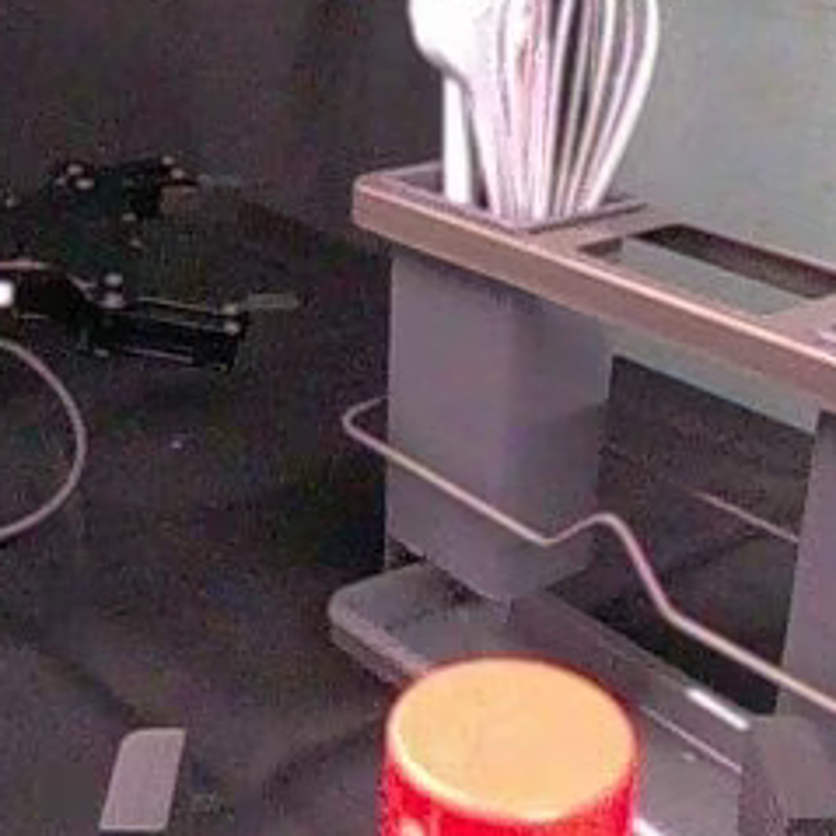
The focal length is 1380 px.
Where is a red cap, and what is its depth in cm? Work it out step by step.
Pixel: (508, 767)
Edge pixels: (385, 810), (626, 823)
Apparent span = sqrt((626 - 385)^2 + (823 - 810)^2) = 241 px
Real span: about 2.6 cm
Depth = focal length * real span / apparent span = 1380 * 2.6 / 241 = 14.9 cm
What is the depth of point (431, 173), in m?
0.430
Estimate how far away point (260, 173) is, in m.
1.017
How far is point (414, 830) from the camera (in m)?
0.151
